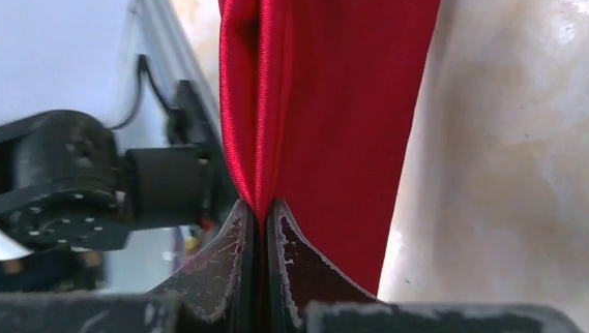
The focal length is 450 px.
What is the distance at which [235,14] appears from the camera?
12.8 cm

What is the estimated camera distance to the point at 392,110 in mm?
167

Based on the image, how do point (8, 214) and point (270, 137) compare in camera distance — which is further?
point (8, 214)

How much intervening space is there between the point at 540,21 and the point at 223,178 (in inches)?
9.42

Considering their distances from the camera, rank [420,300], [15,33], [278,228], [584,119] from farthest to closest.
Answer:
1. [15,33]
2. [420,300]
3. [584,119]
4. [278,228]

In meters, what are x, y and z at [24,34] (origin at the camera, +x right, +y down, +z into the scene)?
(-0.326, -0.159, 0.516)

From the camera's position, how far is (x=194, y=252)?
0.386m

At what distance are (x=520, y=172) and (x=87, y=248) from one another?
0.267 meters

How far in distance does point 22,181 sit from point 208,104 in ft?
0.509

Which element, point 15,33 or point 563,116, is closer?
point 563,116

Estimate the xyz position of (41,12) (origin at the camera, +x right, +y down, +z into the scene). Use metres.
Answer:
(-0.299, -0.182, 0.506)

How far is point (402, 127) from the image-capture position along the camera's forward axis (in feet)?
0.559

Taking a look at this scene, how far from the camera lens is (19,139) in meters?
0.277

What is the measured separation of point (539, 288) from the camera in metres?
0.156

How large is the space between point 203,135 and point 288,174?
0.223m

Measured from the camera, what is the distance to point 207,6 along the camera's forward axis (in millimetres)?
367

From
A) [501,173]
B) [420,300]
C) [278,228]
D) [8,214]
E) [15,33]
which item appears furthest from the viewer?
[15,33]

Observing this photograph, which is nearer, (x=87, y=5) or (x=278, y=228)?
(x=278, y=228)

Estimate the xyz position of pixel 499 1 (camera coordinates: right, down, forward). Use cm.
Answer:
(7.4, -6.0, 16.1)

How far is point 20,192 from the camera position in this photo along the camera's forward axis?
0.256 metres

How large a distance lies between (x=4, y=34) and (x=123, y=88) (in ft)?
0.492

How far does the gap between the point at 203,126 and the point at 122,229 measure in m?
0.109

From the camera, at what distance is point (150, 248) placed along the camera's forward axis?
50.7cm
